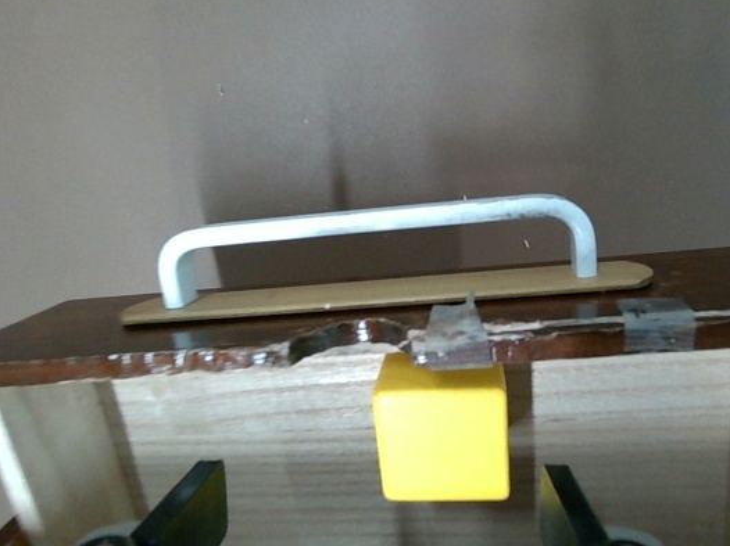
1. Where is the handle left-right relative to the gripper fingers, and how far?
Right 2.7 cm.
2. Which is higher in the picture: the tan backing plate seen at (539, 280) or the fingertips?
The tan backing plate seen at (539, 280).
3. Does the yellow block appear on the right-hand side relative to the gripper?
Yes.
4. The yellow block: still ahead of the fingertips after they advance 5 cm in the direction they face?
No.
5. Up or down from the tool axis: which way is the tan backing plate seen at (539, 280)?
Up.
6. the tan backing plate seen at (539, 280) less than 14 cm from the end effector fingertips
Yes.
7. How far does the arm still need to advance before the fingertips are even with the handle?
3.7 cm.
